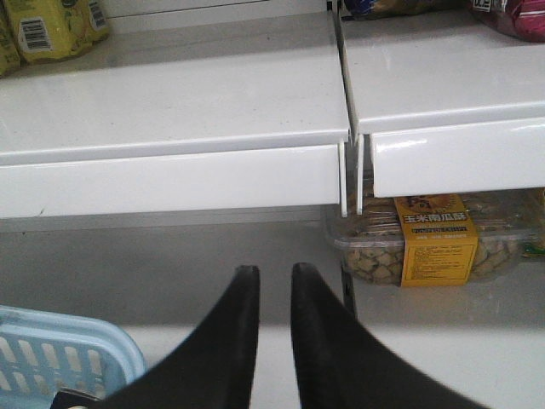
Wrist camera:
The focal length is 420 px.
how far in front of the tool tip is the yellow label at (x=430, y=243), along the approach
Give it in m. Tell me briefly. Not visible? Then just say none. Estimated 0.287m.
